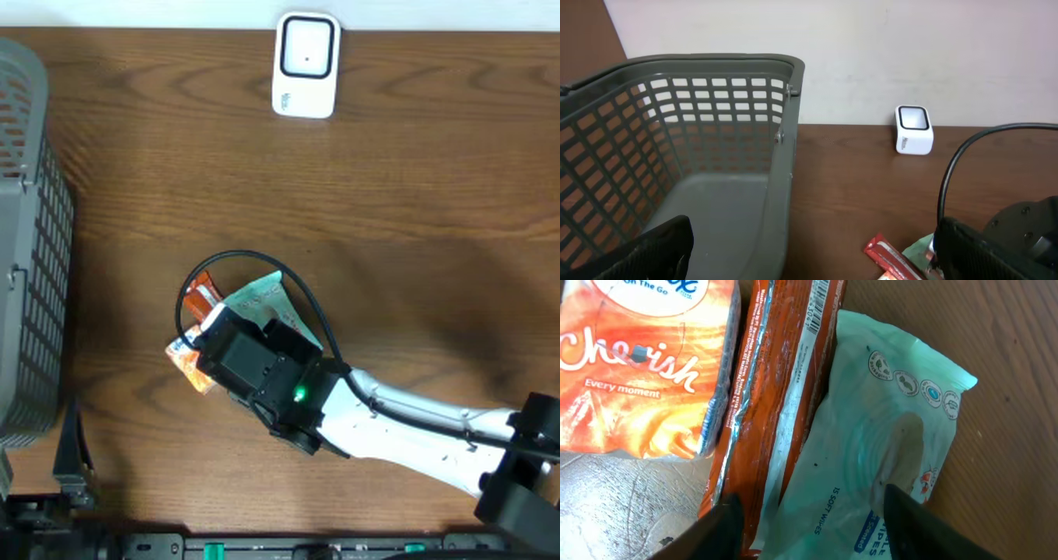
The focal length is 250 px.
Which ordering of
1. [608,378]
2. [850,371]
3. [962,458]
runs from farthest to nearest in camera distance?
1. [962,458]
2. [850,371]
3. [608,378]

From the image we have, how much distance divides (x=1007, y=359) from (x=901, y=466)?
132 millimetres

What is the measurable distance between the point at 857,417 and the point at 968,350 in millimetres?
111

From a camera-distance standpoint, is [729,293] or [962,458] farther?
[962,458]

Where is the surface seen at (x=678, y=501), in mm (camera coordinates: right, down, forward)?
(-56, 36, 110)

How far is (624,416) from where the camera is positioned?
83 mm

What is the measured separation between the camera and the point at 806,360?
10.5 centimetres

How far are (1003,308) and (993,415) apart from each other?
0.241 feet

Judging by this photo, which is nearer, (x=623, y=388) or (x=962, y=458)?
(x=623, y=388)

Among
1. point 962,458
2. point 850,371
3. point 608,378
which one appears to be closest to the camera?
point 608,378

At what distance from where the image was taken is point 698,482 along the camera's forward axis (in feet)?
0.37

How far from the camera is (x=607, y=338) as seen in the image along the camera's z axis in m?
0.08

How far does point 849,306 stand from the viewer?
0.14 metres

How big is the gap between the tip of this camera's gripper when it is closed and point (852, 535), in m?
0.02

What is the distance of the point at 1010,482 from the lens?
0.17 metres

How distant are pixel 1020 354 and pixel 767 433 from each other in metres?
0.19

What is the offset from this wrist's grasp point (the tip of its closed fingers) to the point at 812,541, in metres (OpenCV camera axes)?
(0.003, 0.013, 0.003)

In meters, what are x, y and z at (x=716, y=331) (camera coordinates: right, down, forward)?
(-0.033, -0.032, 0.091)

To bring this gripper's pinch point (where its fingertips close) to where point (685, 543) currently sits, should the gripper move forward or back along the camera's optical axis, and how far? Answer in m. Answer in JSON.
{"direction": "back", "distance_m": 0.034}

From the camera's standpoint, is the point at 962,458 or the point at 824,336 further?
the point at 962,458

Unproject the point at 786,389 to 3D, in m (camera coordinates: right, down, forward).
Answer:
(-0.008, -0.012, 0.100)

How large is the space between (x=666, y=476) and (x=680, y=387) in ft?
0.15

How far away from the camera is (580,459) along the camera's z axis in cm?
10.1

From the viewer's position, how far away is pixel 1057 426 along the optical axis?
18.3 cm

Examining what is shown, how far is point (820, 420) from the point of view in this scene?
102 mm

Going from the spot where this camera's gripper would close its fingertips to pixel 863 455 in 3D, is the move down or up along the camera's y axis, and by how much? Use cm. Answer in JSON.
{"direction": "up", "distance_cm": 2.0}
